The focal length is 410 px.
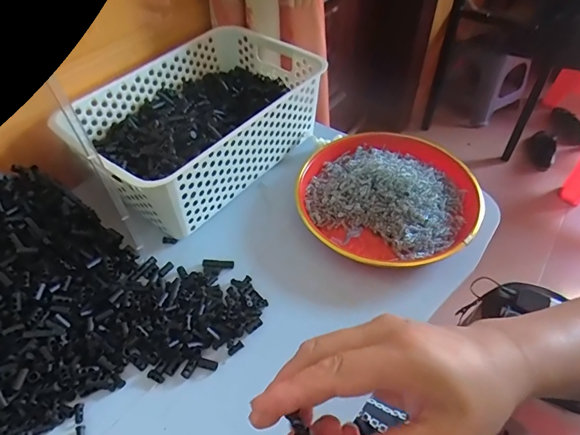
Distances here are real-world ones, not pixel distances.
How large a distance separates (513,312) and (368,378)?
2.482 feet

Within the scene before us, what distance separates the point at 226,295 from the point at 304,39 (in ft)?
1.417

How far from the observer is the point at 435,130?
1917mm

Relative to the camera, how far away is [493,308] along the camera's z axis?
34.93 inches

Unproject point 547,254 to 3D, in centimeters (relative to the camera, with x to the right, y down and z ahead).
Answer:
(88.7, 12.8, 141.9)

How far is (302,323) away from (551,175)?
5.255ft

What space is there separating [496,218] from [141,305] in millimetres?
427

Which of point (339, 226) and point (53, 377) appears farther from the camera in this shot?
point (339, 226)

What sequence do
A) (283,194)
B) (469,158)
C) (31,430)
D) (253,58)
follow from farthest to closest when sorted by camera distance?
(469,158)
(253,58)
(283,194)
(31,430)

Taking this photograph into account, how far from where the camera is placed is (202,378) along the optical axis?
387 mm

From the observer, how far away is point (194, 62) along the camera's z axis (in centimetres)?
61.4

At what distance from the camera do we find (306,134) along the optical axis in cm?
59.5

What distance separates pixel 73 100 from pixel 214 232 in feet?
0.783

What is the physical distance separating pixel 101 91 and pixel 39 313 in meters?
0.282

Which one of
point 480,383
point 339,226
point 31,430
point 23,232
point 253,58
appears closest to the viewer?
point 480,383

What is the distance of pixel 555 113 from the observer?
193.9cm

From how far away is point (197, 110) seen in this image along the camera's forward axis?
543 millimetres

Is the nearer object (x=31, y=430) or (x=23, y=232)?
(x=31, y=430)

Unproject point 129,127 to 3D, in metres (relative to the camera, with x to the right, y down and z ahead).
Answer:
(-0.209, -0.117, 0.537)

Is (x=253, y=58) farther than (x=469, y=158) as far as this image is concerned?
No

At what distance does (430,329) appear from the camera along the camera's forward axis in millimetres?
235

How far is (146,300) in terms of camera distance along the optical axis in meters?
0.429

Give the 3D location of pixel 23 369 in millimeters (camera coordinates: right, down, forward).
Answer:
(-238, 136, 368)
